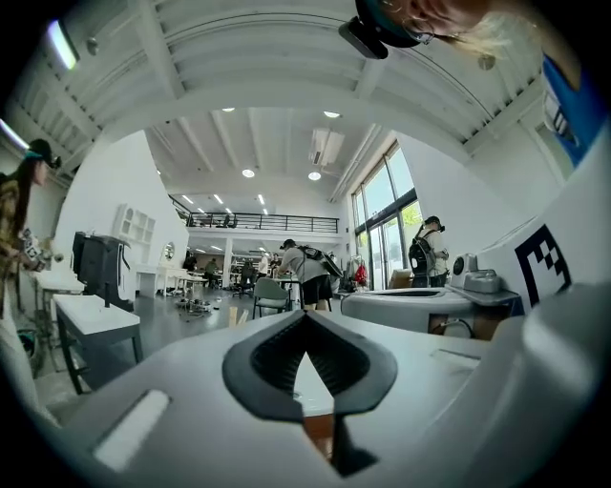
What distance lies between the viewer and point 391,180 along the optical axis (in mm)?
3663

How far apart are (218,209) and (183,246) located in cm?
483.8

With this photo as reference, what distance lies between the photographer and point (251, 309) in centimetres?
300.0

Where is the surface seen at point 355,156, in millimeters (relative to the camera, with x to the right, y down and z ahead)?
(1831, -2928, 4549)

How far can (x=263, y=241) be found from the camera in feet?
23.491

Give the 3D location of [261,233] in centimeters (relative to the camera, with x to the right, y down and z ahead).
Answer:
(-201.5, -27.8, 659.0)

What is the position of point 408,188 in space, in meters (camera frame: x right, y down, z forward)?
(2.664, -1.303, 3.106)

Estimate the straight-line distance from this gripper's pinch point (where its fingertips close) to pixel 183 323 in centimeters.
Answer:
261.9

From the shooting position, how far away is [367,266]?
4875 millimetres

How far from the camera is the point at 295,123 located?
4.451m

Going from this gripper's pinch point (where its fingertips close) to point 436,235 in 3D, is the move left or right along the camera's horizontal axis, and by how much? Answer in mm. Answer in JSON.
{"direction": "right", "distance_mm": 1567}

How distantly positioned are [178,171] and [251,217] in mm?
5241

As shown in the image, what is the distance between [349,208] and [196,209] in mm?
9106

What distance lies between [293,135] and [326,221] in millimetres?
4221

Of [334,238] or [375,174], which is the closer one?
[375,174]

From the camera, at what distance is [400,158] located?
3.290 m

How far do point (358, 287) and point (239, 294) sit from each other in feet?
13.269

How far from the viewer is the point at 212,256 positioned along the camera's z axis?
642.6 centimetres

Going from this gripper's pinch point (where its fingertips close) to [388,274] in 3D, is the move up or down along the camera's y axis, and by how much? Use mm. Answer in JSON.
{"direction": "down", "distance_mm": 1013}

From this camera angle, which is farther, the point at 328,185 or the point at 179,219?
the point at 328,185

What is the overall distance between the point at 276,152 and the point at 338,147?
2.928m

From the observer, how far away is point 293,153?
5.894 meters

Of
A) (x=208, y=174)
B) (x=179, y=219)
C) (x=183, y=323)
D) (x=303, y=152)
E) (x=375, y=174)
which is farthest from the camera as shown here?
(x=208, y=174)

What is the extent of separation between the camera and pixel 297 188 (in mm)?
7417

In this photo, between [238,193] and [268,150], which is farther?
[238,193]

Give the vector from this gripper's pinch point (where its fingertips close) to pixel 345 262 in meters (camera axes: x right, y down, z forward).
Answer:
(1.793, 0.989, 6.023)

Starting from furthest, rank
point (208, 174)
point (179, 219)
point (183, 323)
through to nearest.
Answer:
point (208, 174) → point (179, 219) → point (183, 323)
